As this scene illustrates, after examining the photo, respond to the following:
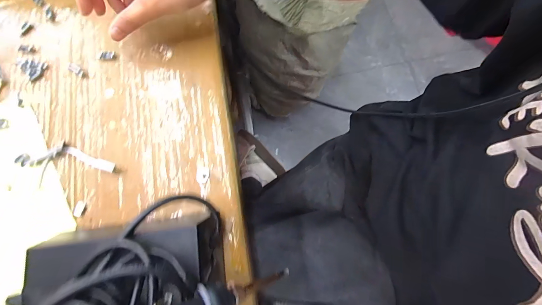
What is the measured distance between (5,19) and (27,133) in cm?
14.5

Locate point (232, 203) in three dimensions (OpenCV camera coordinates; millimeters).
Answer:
(-37, 49, 245)

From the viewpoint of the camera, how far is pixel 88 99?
0.882 feet

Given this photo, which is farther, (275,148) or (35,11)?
(275,148)

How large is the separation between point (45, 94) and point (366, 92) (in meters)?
1.078

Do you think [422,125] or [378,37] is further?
[378,37]

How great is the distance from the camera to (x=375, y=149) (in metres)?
0.402

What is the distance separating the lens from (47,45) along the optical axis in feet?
0.928

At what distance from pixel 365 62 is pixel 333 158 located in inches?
34.50

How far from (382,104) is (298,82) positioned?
46.5 cm

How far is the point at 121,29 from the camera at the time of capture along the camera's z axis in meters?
0.244

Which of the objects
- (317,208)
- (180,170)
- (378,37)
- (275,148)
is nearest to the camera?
(180,170)

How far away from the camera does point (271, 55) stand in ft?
2.491

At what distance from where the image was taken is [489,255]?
25.1cm

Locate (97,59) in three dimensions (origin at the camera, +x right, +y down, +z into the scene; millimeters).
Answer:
(-186, -99, 276)

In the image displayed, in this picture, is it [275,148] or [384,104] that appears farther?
[275,148]

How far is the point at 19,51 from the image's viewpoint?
0.280m

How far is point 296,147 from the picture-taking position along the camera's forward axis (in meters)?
1.063

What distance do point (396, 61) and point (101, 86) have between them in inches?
47.48

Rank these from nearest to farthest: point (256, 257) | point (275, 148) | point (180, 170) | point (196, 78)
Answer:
point (180, 170) → point (196, 78) → point (256, 257) → point (275, 148)

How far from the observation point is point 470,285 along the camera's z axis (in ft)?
0.807

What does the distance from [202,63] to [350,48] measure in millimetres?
1067

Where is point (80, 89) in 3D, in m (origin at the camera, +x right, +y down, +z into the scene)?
(-0.201, -0.067, 0.272)
